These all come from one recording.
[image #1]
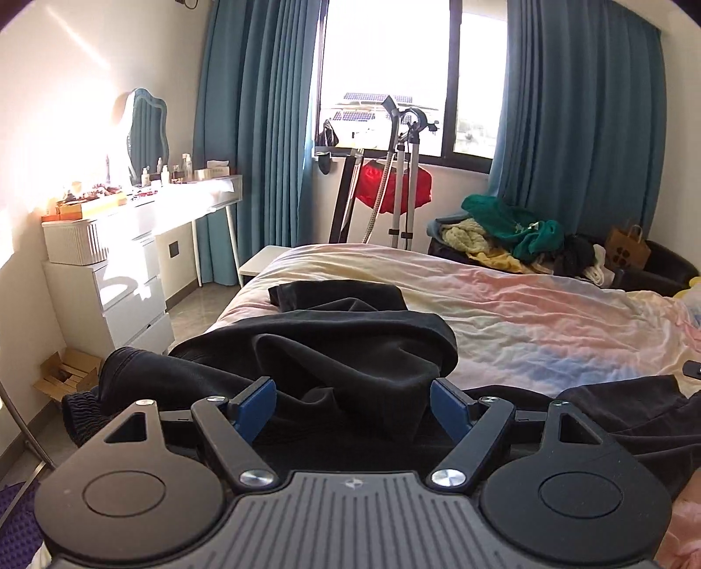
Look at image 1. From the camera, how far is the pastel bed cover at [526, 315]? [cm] 67.4
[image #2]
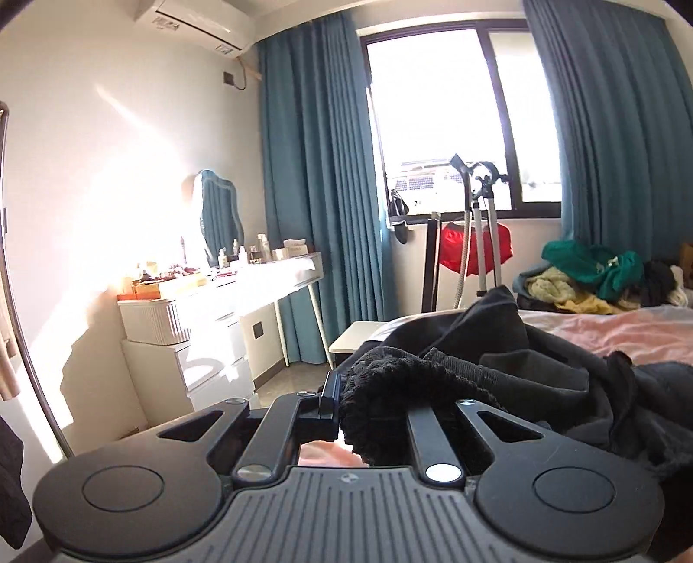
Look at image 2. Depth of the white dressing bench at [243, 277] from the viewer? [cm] 133.9
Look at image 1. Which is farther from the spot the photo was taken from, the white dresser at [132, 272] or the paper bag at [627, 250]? paper bag
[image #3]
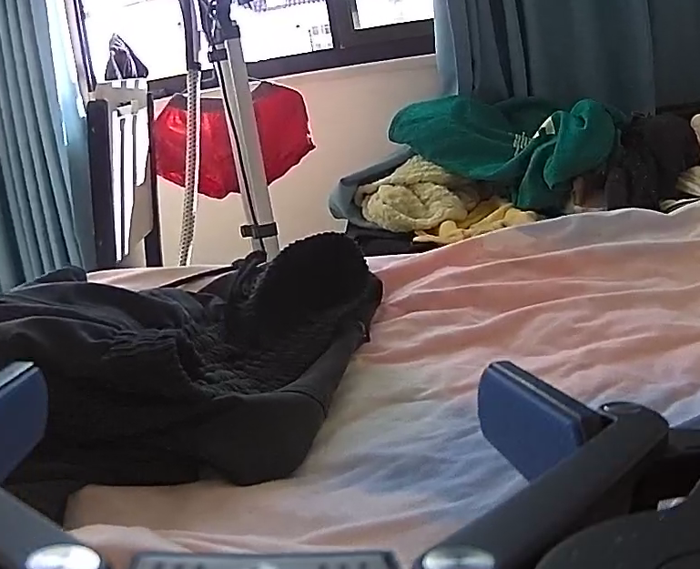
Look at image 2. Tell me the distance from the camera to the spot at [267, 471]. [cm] 6.0
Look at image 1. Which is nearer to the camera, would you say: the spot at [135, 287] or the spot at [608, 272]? spot at [135, 287]
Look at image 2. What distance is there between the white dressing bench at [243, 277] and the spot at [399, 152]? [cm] 139.3
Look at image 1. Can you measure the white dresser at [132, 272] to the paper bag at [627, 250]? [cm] 254.6
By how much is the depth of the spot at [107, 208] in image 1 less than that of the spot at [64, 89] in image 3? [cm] 94.7
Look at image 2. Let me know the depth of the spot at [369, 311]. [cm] 204.8
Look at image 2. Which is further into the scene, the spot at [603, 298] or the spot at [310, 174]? spot at [310, 174]
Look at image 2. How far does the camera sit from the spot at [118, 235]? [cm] 111.7
